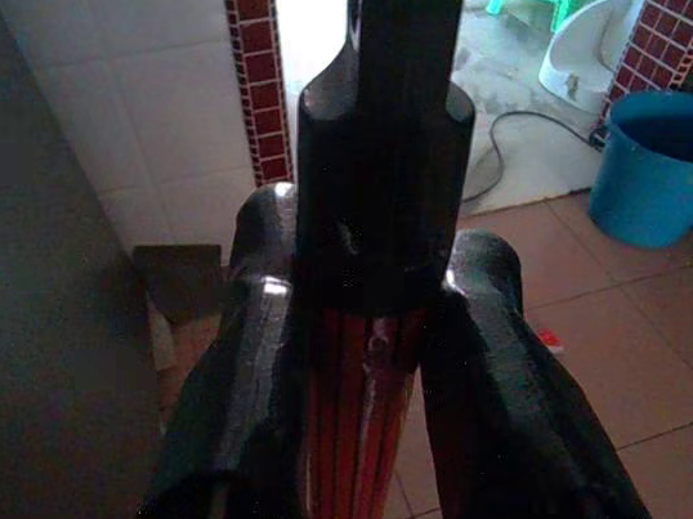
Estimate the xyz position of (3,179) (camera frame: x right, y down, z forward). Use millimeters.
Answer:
(-362, -84, 531)

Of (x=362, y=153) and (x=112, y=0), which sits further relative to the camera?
(x=112, y=0)

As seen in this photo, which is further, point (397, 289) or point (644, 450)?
point (644, 450)

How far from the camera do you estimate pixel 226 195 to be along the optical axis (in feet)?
3.25

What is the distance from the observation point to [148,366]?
0.88 m

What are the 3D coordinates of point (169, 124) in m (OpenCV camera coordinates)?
(-0.296, -0.225, 0.854)

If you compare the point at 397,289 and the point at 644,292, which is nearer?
the point at 397,289

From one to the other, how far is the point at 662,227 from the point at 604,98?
429 mm

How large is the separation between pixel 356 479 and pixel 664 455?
95.8 cm

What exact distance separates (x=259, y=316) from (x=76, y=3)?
798mm

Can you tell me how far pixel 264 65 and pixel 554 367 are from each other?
829 millimetres

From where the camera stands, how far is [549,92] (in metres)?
1.53

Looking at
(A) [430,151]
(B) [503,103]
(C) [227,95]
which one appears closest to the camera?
(A) [430,151]

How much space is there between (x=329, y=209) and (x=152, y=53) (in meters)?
0.81

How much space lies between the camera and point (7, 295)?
0.48 meters

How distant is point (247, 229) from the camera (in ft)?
0.30

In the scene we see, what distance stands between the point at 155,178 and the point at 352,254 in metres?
0.93

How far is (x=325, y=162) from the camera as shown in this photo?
0.07 m

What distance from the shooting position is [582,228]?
1.19 meters

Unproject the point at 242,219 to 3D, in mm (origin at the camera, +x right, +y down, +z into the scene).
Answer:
(-19, -7, 95)

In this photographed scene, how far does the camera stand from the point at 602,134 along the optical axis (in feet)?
4.43

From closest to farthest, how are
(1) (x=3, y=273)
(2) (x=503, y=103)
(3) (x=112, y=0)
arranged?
(1) (x=3, y=273) < (3) (x=112, y=0) < (2) (x=503, y=103)

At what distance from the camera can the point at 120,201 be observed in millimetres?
933
